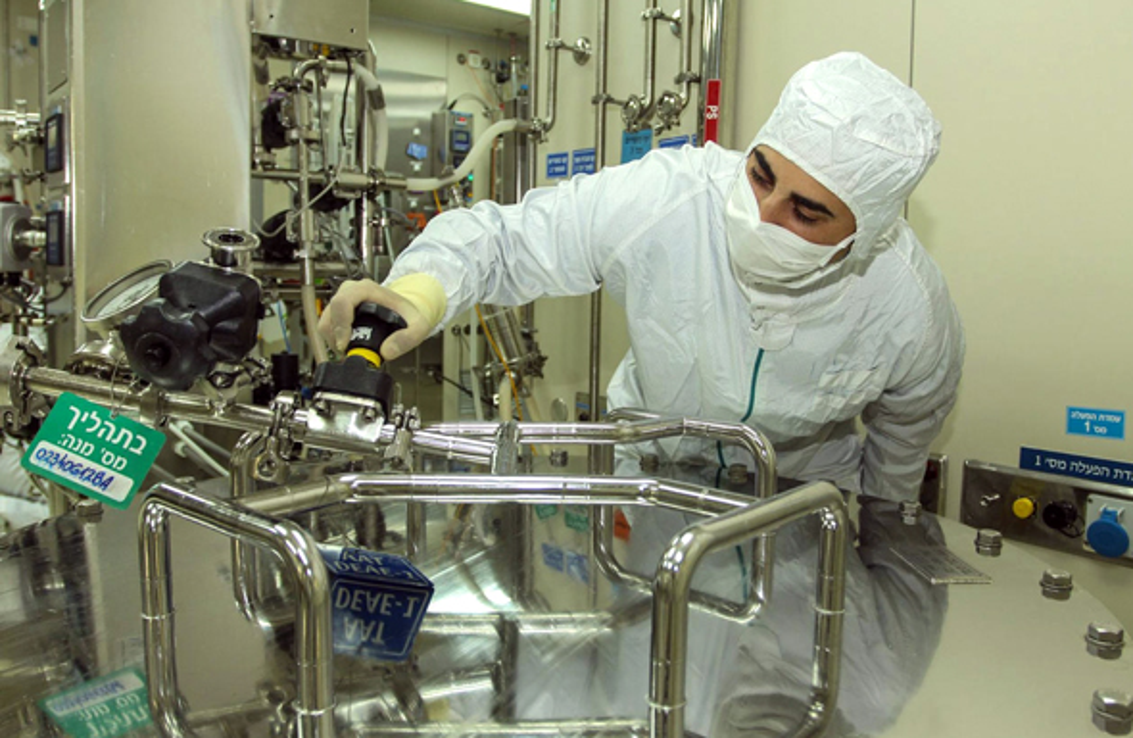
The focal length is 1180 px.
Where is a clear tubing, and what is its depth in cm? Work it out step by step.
Pixel: (469, 158)
Endpoints: (413, 191), (527, 122)
Size in pixels = sqrt((527 - 413)^2 + (191 - 122)^2) = 133 px
Real size ≈ 25.0 cm
Distance from the camera = focal length * real size / size in pixels = 1180 * 25.0 / 133 = 221.8 cm
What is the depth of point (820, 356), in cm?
148.0
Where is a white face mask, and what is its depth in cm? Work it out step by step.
Pixel: (769, 243)
Endpoints: (724, 210), (811, 273)
Size in pixels = sqrt((811 - 724)^2 + (273 - 210)^2) = 107 px
Real size ≈ 12.6 cm
Distance from the camera = focal length * real size / size in pixels = 1180 * 12.6 / 107 = 139.0 cm
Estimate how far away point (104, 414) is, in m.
1.106
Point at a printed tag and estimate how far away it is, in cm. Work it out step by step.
Pixel: (93, 450)
Endpoints: (35, 437), (152, 466)
Size in pixels = sqrt((152 - 35)^2 + (466 - 437)^2) = 121 px
Real size ≈ 11.2 cm
Distance from the camera = focal length * real size / size in pixels = 1180 * 11.2 / 121 = 109.2 cm
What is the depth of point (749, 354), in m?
1.506
